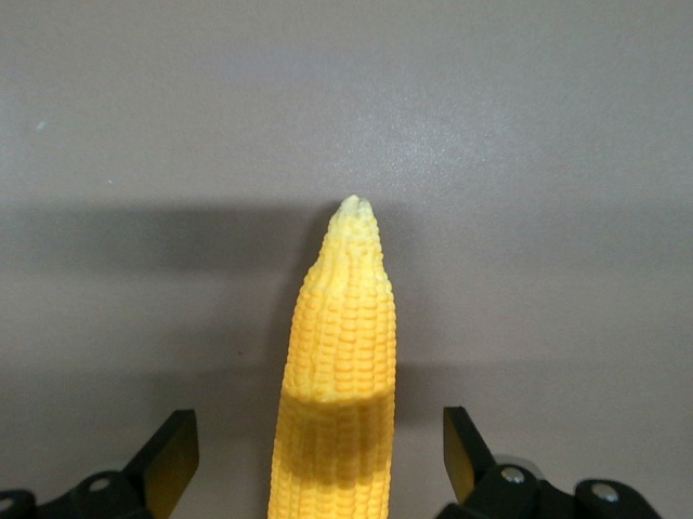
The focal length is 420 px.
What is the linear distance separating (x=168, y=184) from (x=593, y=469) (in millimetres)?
235

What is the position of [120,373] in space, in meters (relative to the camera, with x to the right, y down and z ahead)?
(-0.101, 0.050, 0.183)

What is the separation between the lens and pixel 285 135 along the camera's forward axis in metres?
0.17

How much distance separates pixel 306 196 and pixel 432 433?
12.2cm

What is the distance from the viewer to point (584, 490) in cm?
9.7

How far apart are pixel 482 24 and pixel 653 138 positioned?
0.286ft

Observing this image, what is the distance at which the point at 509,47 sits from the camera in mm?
166

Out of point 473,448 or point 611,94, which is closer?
point 473,448

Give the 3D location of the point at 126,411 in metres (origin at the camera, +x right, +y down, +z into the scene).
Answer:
(-0.100, 0.068, 0.187)

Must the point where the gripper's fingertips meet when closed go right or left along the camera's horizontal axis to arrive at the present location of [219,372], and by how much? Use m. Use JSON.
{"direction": "left", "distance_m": 0.047}

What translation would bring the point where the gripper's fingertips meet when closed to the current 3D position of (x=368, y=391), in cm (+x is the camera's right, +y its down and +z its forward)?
(1.8, -1.4, -1.6)

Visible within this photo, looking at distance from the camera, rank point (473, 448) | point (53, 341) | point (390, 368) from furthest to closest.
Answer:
point (53, 341) → point (390, 368) → point (473, 448)

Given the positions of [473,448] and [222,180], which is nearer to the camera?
[473,448]

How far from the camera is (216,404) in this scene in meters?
0.19

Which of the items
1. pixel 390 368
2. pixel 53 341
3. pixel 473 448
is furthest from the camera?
pixel 53 341

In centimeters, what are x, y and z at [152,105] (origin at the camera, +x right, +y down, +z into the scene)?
(-7.8, -6.2, 16.5)

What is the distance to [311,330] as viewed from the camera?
147 millimetres

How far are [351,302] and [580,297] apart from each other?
0.11m

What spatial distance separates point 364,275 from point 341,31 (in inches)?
3.78

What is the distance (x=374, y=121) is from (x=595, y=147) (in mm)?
94

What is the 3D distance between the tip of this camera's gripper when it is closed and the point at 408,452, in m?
0.06

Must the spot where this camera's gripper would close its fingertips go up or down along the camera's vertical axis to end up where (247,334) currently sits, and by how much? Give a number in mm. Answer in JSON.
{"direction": "up", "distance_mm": 28}

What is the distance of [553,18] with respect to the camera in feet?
0.54

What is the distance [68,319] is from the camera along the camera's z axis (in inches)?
6.98

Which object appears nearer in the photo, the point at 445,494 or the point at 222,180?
the point at 222,180

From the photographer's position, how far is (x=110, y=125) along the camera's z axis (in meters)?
0.17

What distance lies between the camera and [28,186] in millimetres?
166
